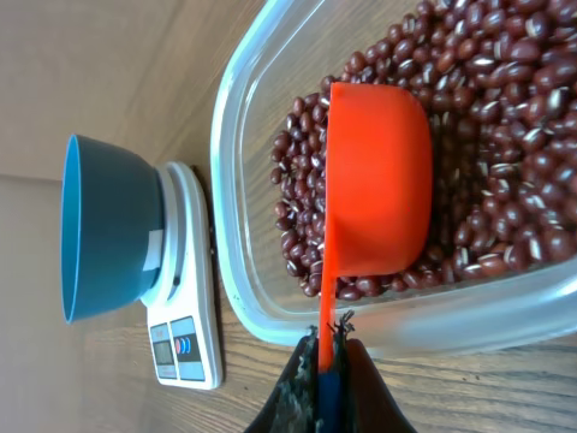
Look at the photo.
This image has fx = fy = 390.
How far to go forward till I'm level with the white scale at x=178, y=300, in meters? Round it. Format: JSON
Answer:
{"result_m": 0.22}
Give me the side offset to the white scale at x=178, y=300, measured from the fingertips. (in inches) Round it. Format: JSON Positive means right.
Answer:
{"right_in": -6}
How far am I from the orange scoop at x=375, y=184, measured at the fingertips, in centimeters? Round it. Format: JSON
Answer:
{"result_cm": 4}
